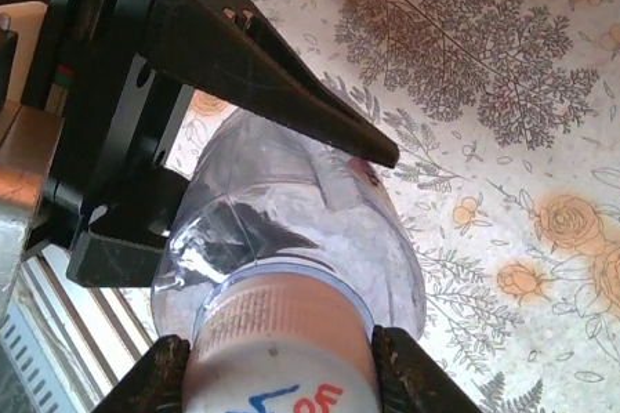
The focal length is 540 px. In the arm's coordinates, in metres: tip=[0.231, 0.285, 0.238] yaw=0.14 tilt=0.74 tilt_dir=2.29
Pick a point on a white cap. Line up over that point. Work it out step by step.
White cap: pixel (279, 380)
Where the gripper would land: (278, 357)
Error right in the picture ~ 0.007 m
Error up in the picture ~ 0.000 m
Picture right, in the arm's axes = (cos(yaw), sin(yaw)) = (cos(0.14), sin(0.14)) = (0.990, 0.140)
Picture up, in the arm's axes = (-sin(yaw), cos(yaw)) = (-0.140, 0.990)
Move = error right * picture right + error up * picture up = 0.007 * (0.990, 0.140) + 0.000 * (-0.140, 0.990) = (0.007, 0.001) m
Goal = tip + move = (0.231, 0.285) + (0.007, 0.001) = (0.238, 0.286) m
Distance to move = sqrt(0.007**2 + 0.001**2) = 0.007 m
Lined up to begin with (within 0.02 m)? 0.007 < 0.02, so yes
